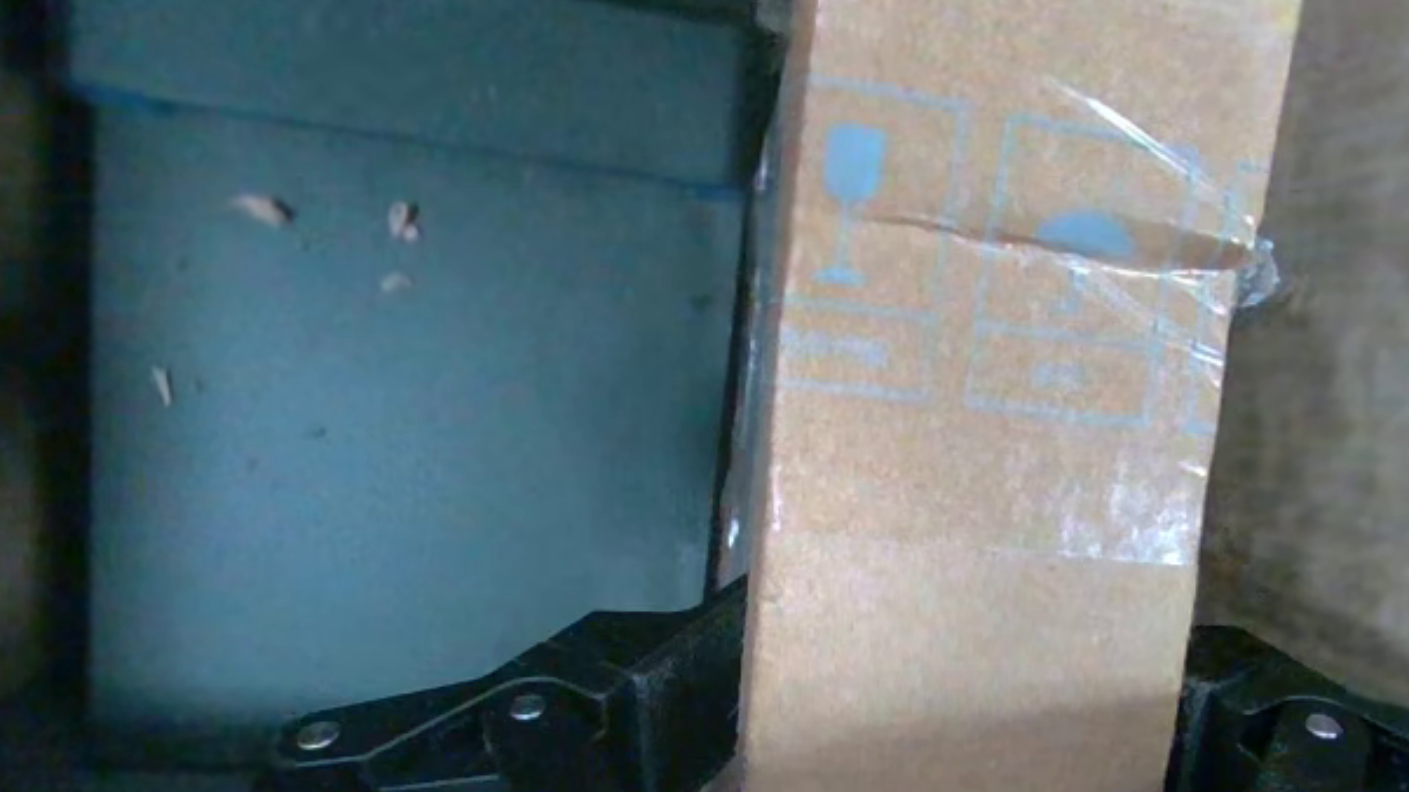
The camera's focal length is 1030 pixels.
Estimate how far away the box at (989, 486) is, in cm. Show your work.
True size ~ 5.1 cm
Opposite edges: (760, 454), (1199, 517)
Size in pixels = sqrt((1199 - 760)**2 + (517 - 454)**2) = 443 px
Distance from the camera = focal length * true size / size in pixels = 1030 * 5.1 / 443 = 11.9 cm
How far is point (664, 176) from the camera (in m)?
0.272
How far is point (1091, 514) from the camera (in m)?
0.117
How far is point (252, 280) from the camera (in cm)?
26.4
